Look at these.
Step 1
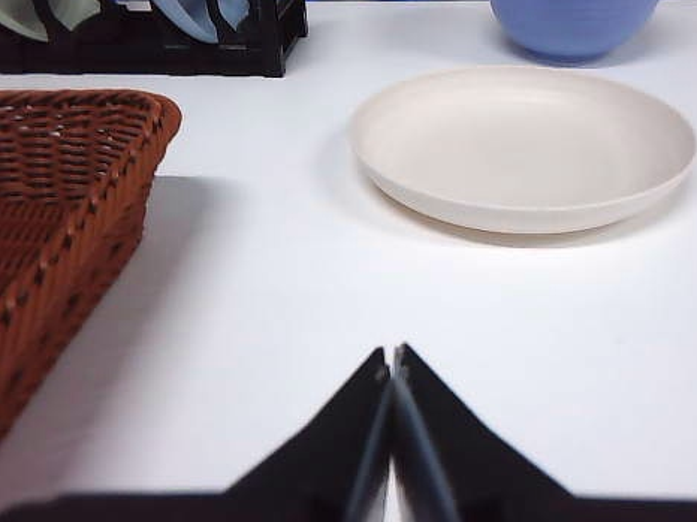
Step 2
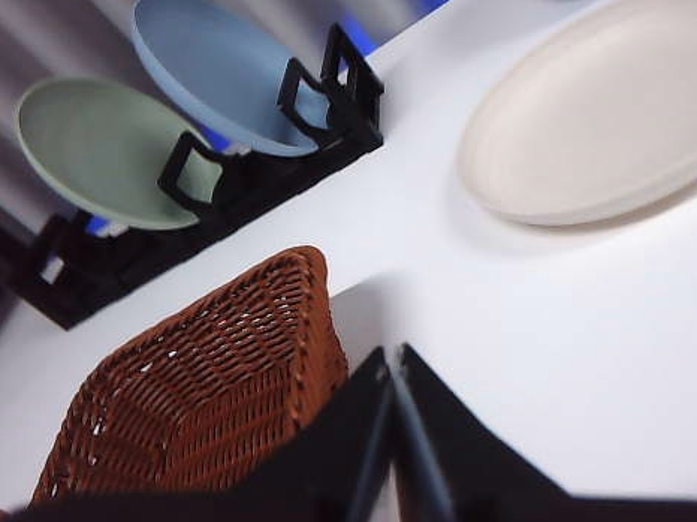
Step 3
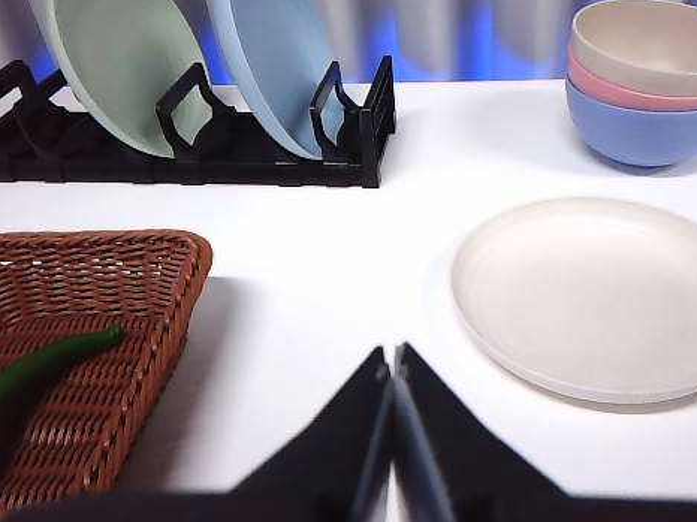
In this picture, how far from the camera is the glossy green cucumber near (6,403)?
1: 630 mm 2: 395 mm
2

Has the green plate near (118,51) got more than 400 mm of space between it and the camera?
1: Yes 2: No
1

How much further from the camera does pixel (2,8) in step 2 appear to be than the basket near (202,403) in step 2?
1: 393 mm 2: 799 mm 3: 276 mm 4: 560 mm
3

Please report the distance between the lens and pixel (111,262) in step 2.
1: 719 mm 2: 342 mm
1

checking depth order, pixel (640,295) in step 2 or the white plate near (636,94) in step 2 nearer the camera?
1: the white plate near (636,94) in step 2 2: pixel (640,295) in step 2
2

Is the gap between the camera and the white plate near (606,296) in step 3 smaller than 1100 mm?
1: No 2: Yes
2

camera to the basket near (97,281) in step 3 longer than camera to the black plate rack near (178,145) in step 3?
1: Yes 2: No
2

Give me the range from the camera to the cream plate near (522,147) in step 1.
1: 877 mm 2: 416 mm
2

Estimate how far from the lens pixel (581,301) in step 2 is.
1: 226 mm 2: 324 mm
2

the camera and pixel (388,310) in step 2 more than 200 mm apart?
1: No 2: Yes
2

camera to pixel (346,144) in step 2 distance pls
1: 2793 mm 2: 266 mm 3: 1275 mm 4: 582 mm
4

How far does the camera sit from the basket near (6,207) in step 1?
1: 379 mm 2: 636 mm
1

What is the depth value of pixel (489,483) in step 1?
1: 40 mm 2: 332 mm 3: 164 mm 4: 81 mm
4

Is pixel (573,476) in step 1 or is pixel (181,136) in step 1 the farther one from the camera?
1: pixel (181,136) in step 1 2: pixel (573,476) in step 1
1

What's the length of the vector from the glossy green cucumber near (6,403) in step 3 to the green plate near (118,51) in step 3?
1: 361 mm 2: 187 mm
1

